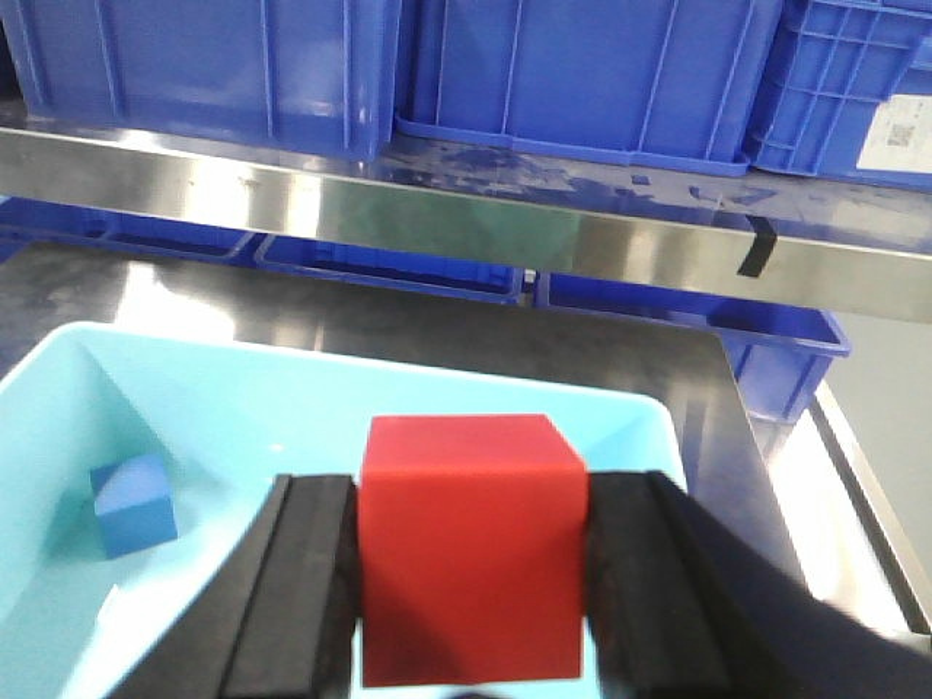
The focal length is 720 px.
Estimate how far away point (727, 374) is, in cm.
56.3
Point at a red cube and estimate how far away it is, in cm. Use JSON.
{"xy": [469, 554], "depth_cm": 10.4}
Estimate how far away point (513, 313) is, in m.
0.613
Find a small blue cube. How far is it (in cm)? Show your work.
Position in the image: (136, 507)
Endpoints: (123, 462), (144, 549)
Apparent span = √((144 − 123)² + (549 − 462)²) = 89 px
Physical span ≈ 4.6 cm
Depth = focal length × physical span / apparent span = 720 × 4.6 / 89 = 37.2 cm
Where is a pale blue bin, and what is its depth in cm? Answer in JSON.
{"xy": [436, 382], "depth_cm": 37.1}
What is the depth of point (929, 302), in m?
0.568
